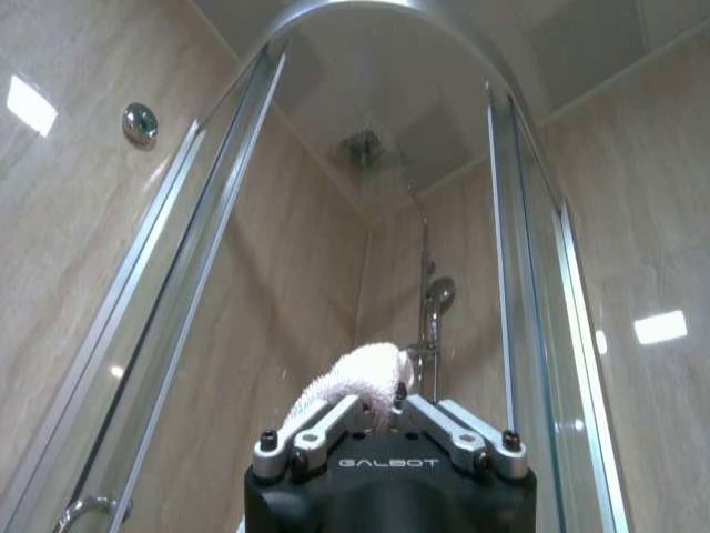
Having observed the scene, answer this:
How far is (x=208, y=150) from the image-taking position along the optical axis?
109.7 centimetres

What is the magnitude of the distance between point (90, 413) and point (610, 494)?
1094 millimetres

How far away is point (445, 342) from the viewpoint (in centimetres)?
121.4

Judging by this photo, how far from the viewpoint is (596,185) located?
3.503 ft

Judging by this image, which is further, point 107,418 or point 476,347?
point 476,347

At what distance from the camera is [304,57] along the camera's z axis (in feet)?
4.311

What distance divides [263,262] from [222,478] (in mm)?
534

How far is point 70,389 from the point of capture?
0.767m

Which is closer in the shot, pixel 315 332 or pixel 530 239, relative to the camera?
pixel 530 239

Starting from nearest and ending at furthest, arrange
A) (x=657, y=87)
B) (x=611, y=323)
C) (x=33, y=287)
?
(x=33, y=287) < (x=611, y=323) < (x=657, y=87)

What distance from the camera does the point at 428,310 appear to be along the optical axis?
1.304m

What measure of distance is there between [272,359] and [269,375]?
4.5cm

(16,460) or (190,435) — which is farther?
(190,435)

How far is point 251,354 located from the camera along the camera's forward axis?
45.07 inches

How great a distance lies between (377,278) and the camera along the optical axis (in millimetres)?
1608

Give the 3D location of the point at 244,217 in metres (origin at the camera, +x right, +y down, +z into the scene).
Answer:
(-0.399, -0.142, 1.252)

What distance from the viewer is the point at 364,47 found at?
125.2cm

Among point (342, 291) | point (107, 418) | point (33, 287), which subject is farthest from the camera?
point (342, 291)

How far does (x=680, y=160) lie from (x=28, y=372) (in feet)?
5.186

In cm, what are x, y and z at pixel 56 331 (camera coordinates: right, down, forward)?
(-67.1, 10.0, 78.8)

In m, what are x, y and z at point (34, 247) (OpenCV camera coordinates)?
(-0.722, -0.040, 0.793)

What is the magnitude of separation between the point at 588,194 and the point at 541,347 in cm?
65.4

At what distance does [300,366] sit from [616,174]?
109.1 cm
